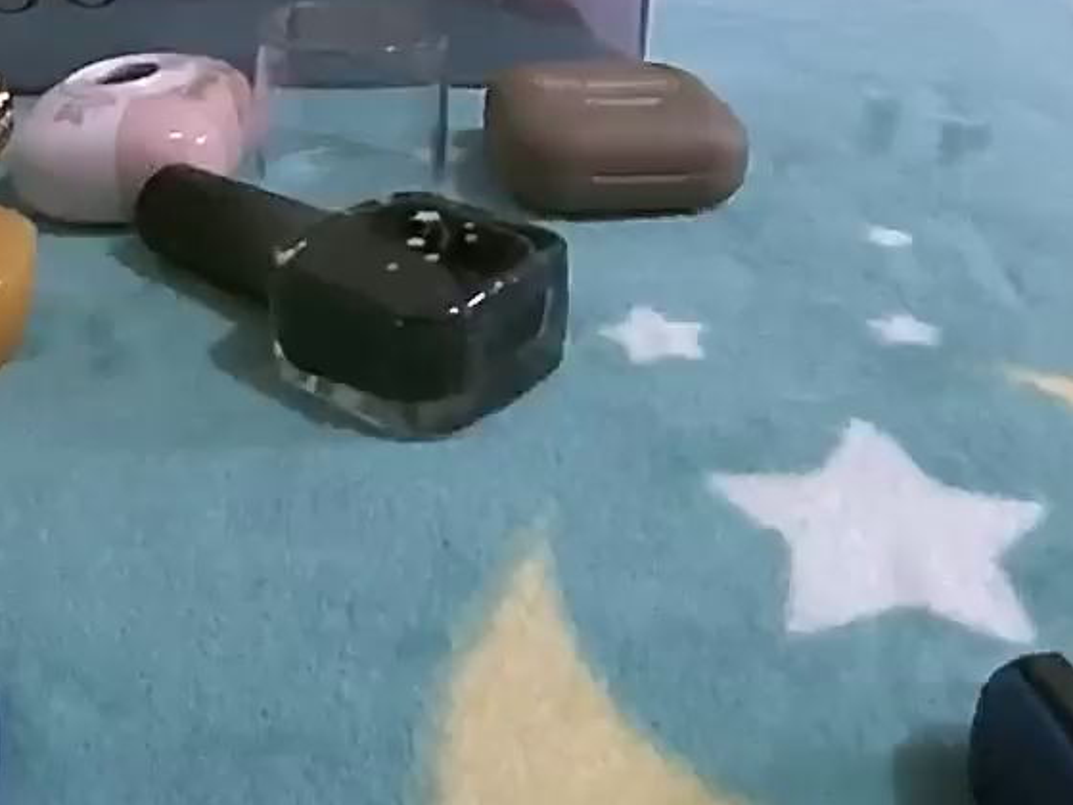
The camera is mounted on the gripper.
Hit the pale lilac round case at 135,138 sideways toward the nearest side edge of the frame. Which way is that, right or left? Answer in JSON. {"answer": "left"}
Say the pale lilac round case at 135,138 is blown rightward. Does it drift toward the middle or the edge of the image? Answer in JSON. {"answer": "the middle"}
